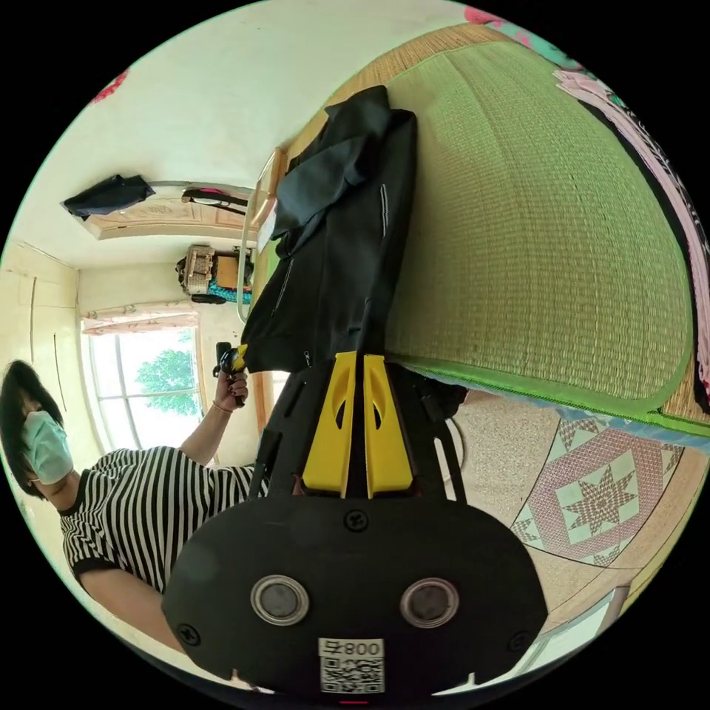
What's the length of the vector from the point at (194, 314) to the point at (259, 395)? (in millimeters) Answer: 2145
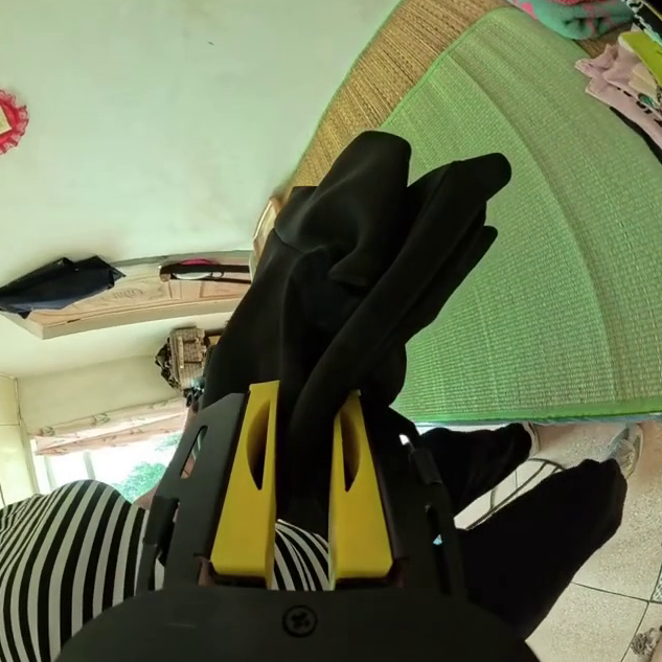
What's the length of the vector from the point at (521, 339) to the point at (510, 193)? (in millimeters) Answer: 327
